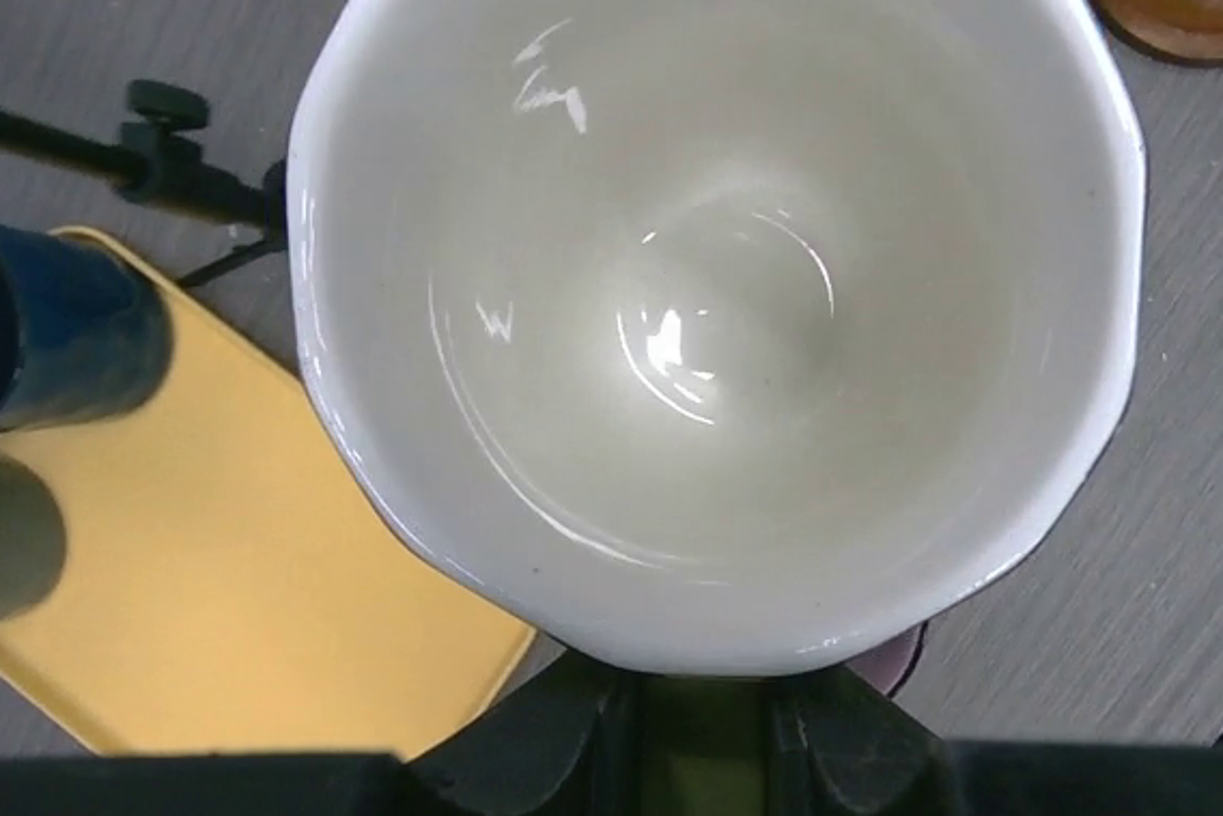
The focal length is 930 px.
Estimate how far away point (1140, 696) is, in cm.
38.7
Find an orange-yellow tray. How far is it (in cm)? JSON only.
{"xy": [235, 569], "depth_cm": 45.0}
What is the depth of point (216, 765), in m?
0.033
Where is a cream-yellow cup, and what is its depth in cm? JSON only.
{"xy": [709, 289], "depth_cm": 10.7}
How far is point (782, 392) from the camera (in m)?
0.106
